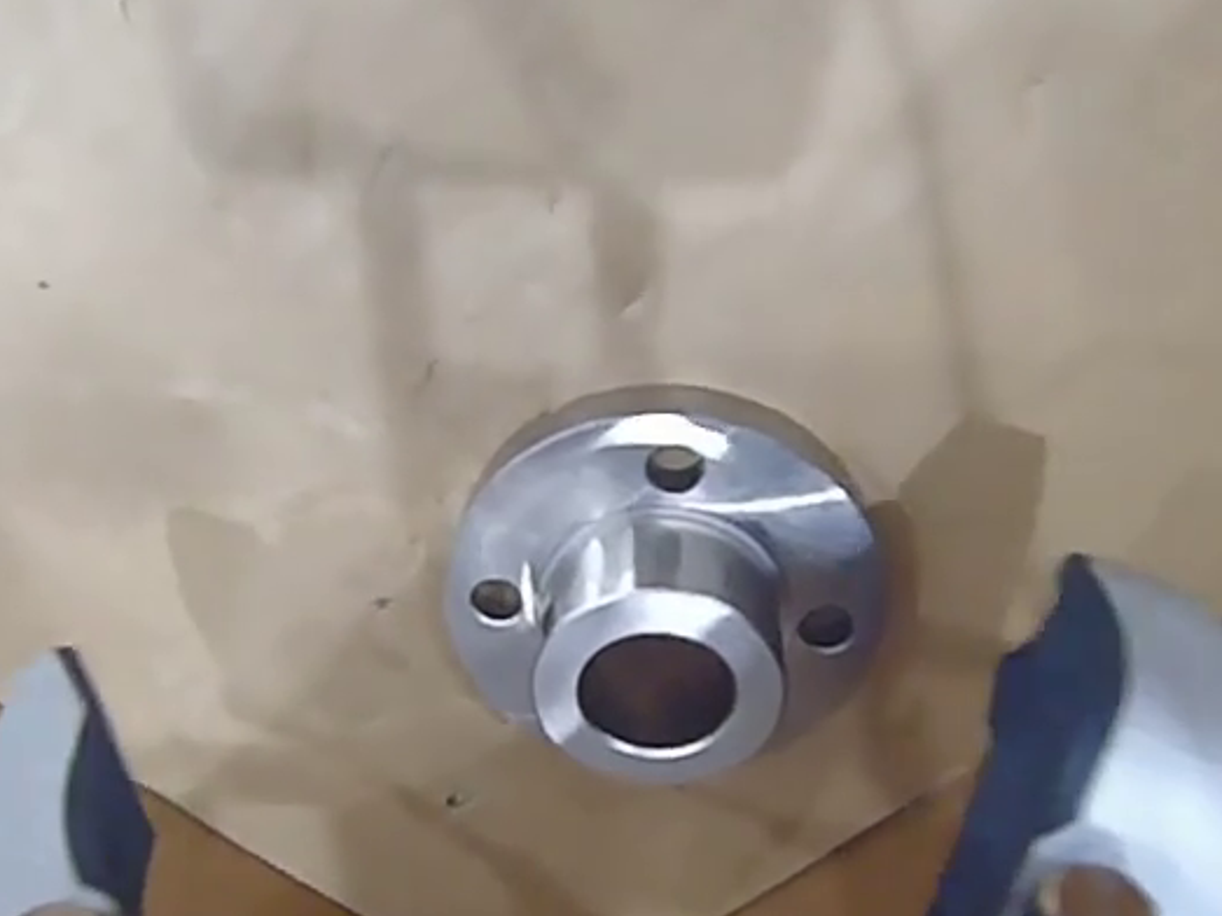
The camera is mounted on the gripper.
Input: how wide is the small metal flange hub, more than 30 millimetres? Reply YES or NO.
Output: YES.
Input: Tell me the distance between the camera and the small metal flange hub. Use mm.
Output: Around 123 millimetres.
